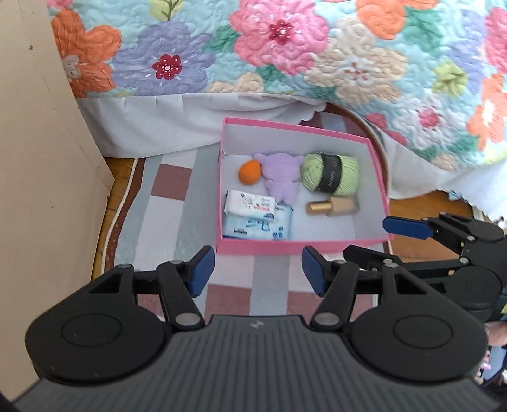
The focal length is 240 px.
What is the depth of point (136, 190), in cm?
39.6
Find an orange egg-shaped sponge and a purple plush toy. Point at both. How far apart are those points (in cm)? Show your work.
Orange egg-shaped sponge: pixel (249, 173), depth ≈ 42.3 cm
Purple plush toy: pixel (280, 168), depth ≈ 43.5 cm
Offset in the image plane ≈ 5.9 cm
Depth offset = 43.5 - 42.3 = 1.2 cm
Total distance = sqrt(offset in the image plane^2 + depth offset^2) = sqrt(5.9^2 + 1.2^2) = 6.0 cm
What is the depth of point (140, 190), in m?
0.398
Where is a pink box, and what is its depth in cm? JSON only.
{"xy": [245, 138], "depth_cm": 41.6}
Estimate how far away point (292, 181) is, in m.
0.435
